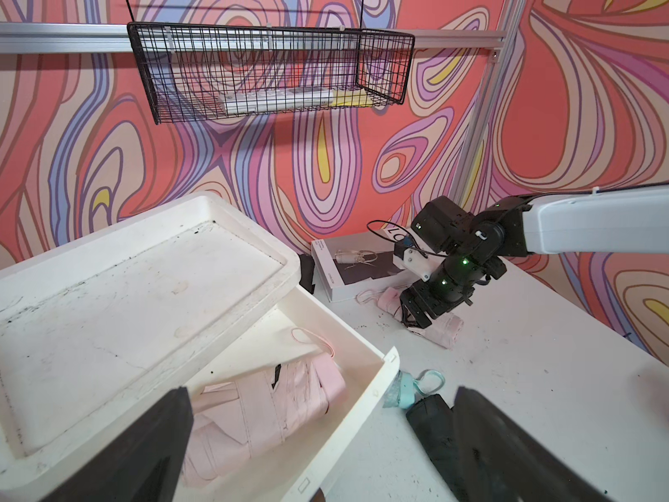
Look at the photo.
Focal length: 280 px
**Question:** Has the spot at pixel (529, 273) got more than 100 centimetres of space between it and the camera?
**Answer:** no

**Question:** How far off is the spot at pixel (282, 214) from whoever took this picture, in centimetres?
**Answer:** 67.6 centimetres.

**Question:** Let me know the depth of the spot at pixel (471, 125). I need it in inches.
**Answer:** I'd say 31.7 inches.

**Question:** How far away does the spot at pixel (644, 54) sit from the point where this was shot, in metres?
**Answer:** It's about 0.512 metres away.

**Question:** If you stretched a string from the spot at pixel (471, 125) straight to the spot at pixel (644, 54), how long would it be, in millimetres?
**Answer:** Estimated: 332 millimetres.

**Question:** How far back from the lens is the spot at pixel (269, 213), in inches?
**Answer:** Depth: 25.9 inches.

